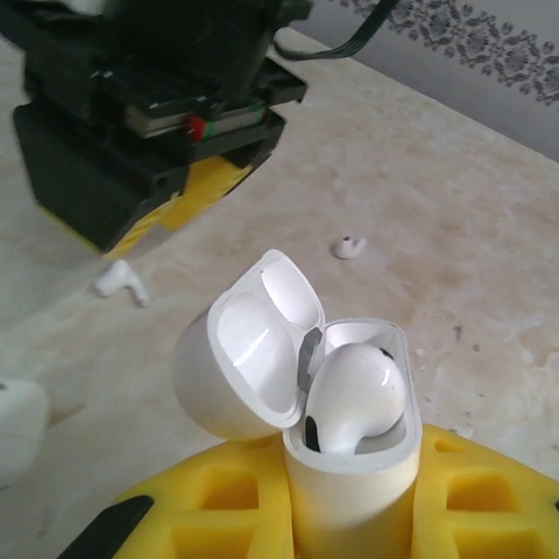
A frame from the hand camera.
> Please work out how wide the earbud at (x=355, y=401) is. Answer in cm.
1.5 centimeters
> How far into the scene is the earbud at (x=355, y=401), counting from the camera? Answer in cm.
6.7 centimeters
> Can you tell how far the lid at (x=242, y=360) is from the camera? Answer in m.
0.067 meters
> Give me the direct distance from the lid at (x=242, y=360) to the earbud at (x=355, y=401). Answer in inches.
0.7 inches
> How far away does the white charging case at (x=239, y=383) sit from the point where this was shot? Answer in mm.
61 millimeters
